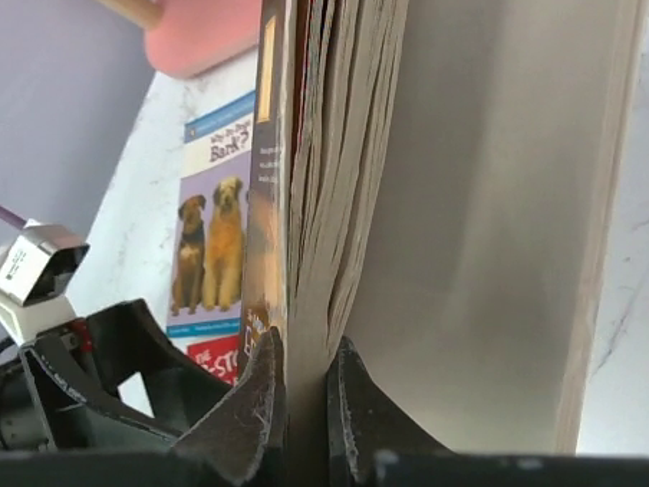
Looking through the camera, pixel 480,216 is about 146 mm away.
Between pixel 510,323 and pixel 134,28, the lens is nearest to pixel 510,323.
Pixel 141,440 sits 282 mm from the camera.
